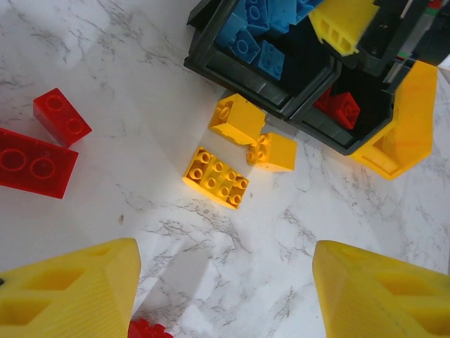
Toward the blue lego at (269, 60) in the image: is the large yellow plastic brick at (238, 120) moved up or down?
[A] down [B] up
[B]
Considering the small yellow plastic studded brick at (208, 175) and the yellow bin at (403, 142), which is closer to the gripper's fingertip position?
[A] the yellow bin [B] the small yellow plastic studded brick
[B]
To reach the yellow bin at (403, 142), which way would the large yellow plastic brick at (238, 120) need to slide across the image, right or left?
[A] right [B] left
[A]
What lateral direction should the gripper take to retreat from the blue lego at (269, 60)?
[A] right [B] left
[B]
